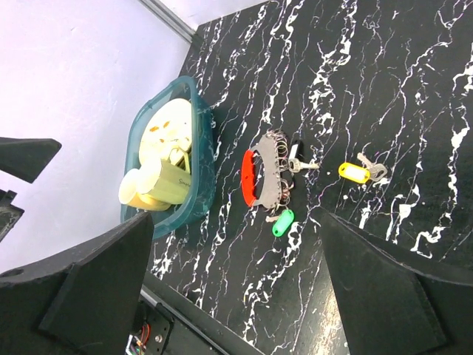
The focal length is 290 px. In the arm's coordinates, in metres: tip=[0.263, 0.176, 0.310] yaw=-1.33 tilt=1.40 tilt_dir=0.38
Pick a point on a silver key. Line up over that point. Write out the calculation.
Silver key: pixel (378, 170)
Where the gripper would land: (392, 281)
Offset right in the image ≈ 0.018 m (as if seen from straight overhead; perspective puts the point's pixel left of the landing spot)
Offset up in the image ≈ 0.146 m
Image right, in the arm's axes = (cos(yaw), sin(yaw)) = (cos(-1.33), sin(-1.33)) = (0.238, -0.971)
Image up, in the arm's axes = (-sin(yaw), cos(yaw)) = (0.971, 0.238)
Move = offset right × image right + offset up × image up = 0.018 × (0.238, -0.971) + 0.146 × (0.971, 0.238) = (0.146, 0.017) m
New position = tip + move = (0.263, 0.176) + (0.146, 0.017) = (0.409, 0.193) m
Length of the move = √(0.146² + 0.017²) = 0.147 m
Lined up before the move (within 0.02 m)? 0.147 ≥ 0.02, so no
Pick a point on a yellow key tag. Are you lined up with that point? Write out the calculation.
Yellow key tag: pixel (350, 171)
Where the gripper would land: (392, 281)
Offset right in the image ≈ -0.019 m
Offset up in the image ≈ 0.155 m
Image right, in the arm's axes = (cos(yaw), sin(yaw)) = (cos(-1.33), sin(-1.33)) = (0.238, -0.971)
Image up, in the arm's axes = (-sin(yaw), cos(yaw)) = (0.971, 0.238)
Move = offset right × image right + offset up × image up = -0.019 × (0.238, -0.971) + 0.155 × (0.971, 0.238) = (0.146, 0.055) m
New position = tip + move = (0.263, 0.176) + (0.146, 0.055) = (0.409, 0.231) m
Length of the move = √(0.146² + 0.055²) = 0.156 m
Lined up (within 0.02 m)? 0.156 ≥ 0.02, so no
